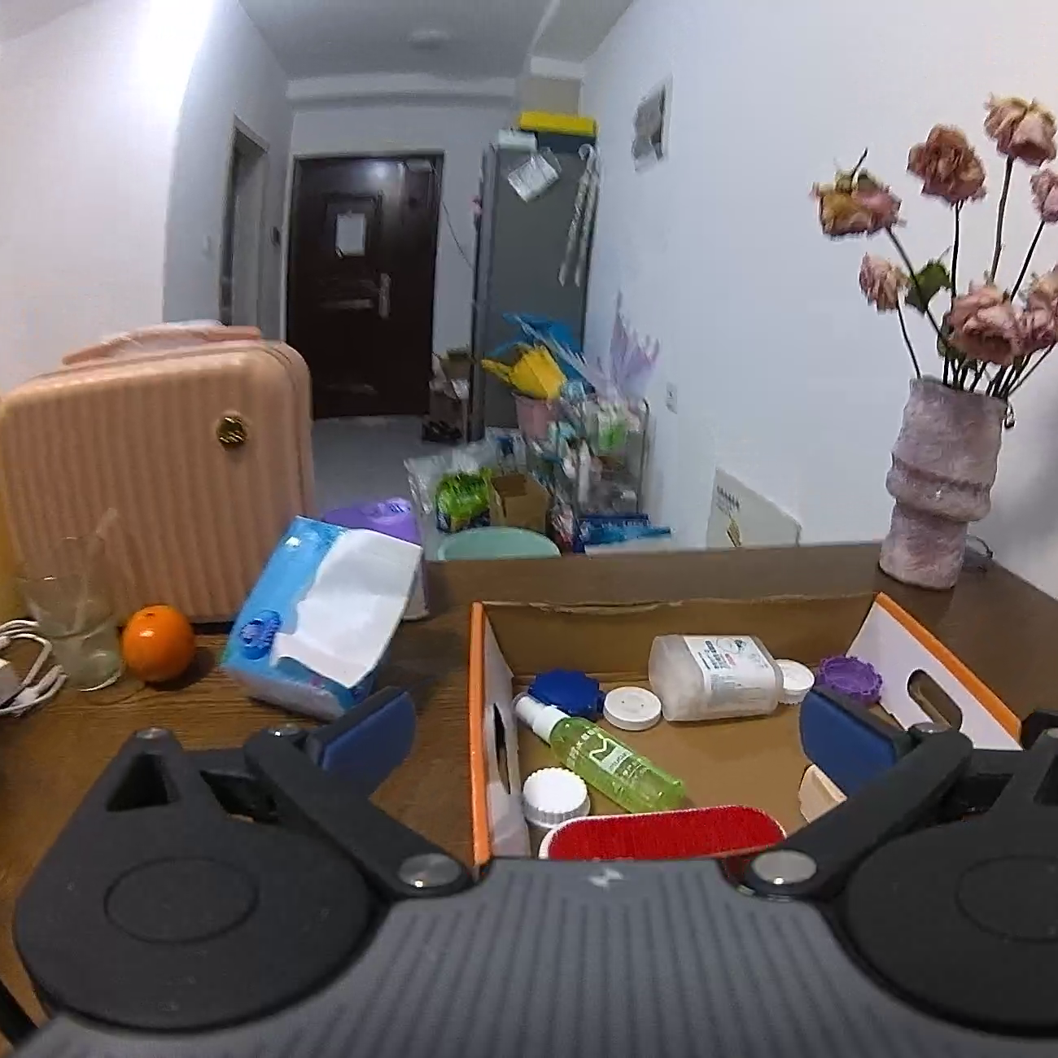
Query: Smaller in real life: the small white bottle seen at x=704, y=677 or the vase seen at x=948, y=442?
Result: The small white bottle
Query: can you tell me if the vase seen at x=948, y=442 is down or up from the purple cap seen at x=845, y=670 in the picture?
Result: Up
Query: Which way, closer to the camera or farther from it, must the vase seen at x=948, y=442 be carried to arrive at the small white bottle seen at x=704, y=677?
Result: Closer
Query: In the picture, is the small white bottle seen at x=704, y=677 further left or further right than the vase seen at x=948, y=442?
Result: Left
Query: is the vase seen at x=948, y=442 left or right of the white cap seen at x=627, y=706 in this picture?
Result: Right
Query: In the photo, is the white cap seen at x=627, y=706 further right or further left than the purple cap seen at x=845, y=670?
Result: Left
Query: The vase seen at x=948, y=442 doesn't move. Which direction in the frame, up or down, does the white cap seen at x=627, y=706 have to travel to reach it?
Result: Up
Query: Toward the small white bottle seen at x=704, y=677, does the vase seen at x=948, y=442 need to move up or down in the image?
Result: Down
